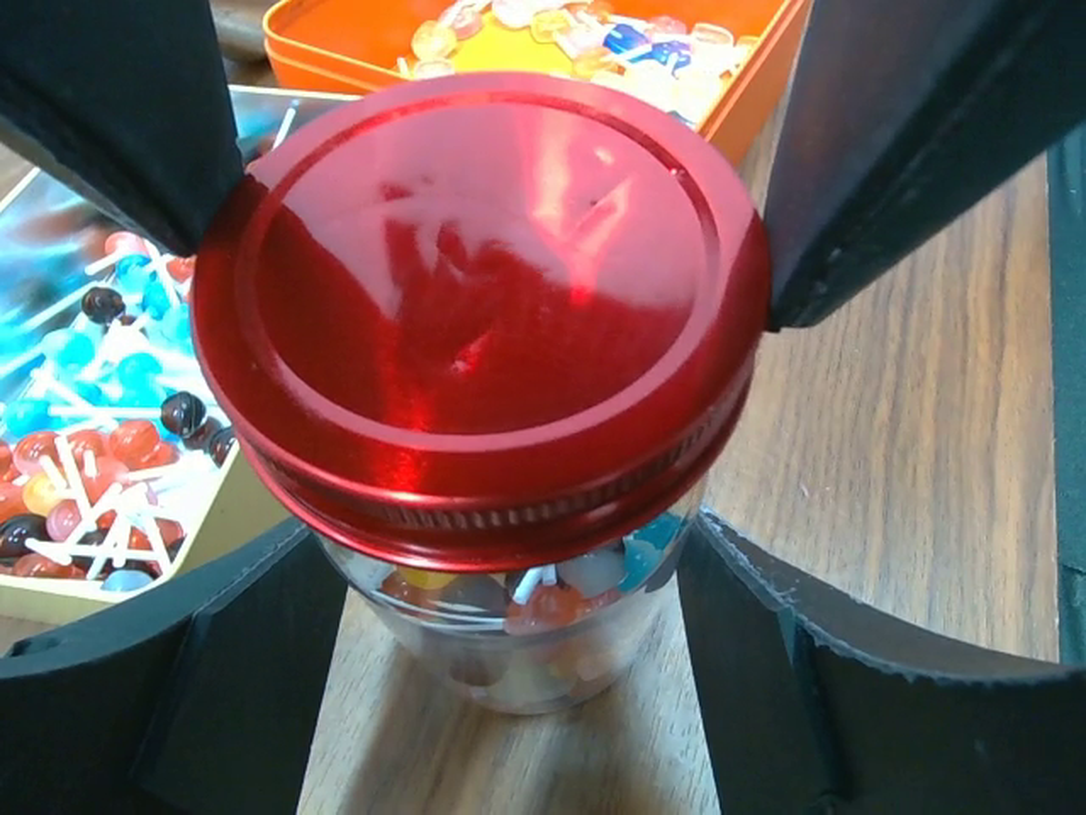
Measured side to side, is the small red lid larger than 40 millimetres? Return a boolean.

True

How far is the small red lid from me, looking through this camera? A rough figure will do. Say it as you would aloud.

Seventy-three millimetres

